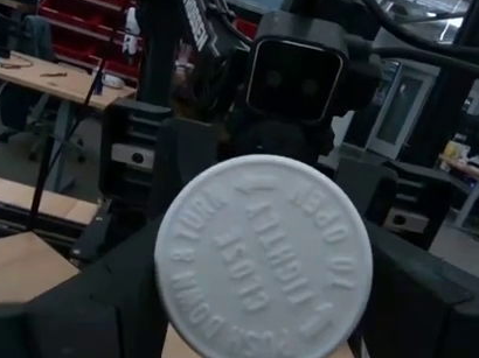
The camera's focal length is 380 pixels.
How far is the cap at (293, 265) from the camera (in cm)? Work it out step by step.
True size ≈ 4.4 cm
Edges: (154, 265), (373, 265)
Size in the image = 373 - 154 = 219 px
Distance = focal length * true size / size in the image = 380 * 4.4 / 219 = 7.6 cm
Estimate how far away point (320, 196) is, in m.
0.077
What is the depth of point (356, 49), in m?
0.187
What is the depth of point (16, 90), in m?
2.625
